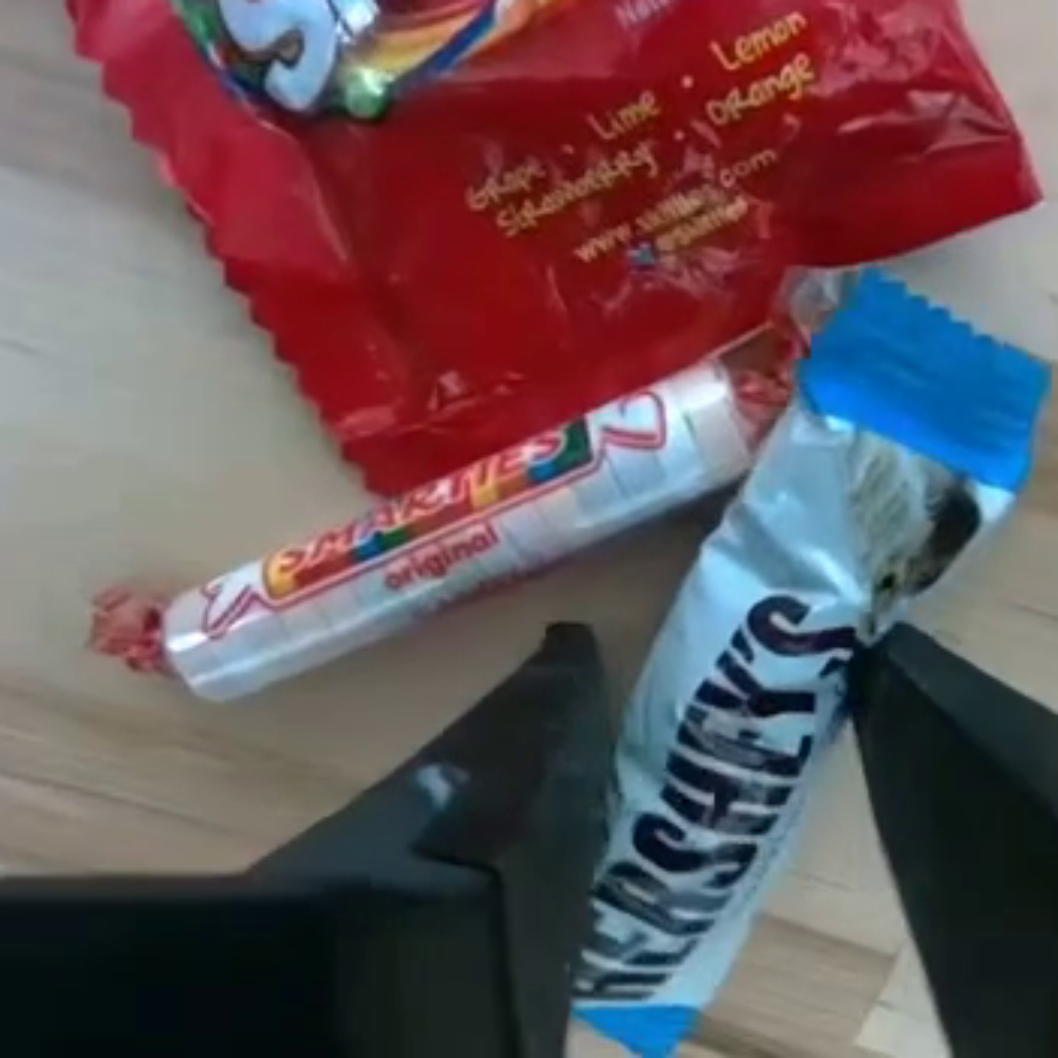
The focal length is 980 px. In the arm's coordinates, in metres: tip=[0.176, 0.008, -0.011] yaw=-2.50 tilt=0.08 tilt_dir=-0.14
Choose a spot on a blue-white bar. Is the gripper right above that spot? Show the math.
Blue-white bar: pixel (743, 739)
Where the gripper would land: (756, 677)
Error right in the picture ≈ -0.001 m
Error up in the picture ≈ 0.002 m
Picture right, in the arm's axes = (cos(yaw), sin(yaw)) = (cos(-2.50), sin(-2.50)) = (-0.801, -0.598)
Picture up, in the arm's axes = (-sin(yaw), cos(yaw)) = (0.598, -0.801)
Move = error right × picture right + error up × picture up = -0.001 × (-0.801, -0.598) + 0.002 × (0.598, -0.801) = (0.002, -0.001) m
New position = tip + move = (0.176, 0.008) + (0.002, -0.001) = (0.178, 0.007) m
Length of the move = √(0.002² + (-0.001)²) = 0.002 m
Lined up (within 0.02 m)? 0.002 < 0.02, so yes
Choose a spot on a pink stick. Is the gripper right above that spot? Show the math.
Pink stick: pixel (471, 532)
Where the gripper would land: (756, 677)
Error right in the picture ≈ -0.029 m
Error up in the picture ≈ 0.019 m
Picture right, in the arm's axes = (cos(yaw), sin(yaw)) = (cos(-2.50), sin(-2.50)) = (-0.801, -0.598)
Picture up, in the arm's axes = (-sin(yaw), cos(yaw)) = (0.598, -0.801)
Move = error right × picture right + error up × picture up = -0.029 × (-0.801, -0.598) + 0.019 × (0.598, -0.801) = (0.035, 0.002) m
New position = tip + move = (0.176, 0.008) + (0.035, 0.002) = (0.211, 0.010) m
Length of the move = √(0.035² + 0.002²) = 0.035 m
Lined up (within 0.02 m)? 0.035 ≥ 0.02, so no
